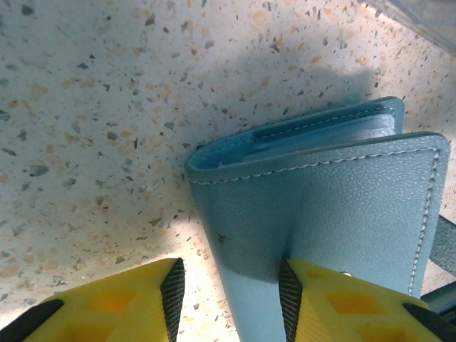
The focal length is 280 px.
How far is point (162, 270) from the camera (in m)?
0.078
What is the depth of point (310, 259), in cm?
9.3
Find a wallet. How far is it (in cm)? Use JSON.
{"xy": [330, 189], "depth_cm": 8.0}
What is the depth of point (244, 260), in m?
0.090
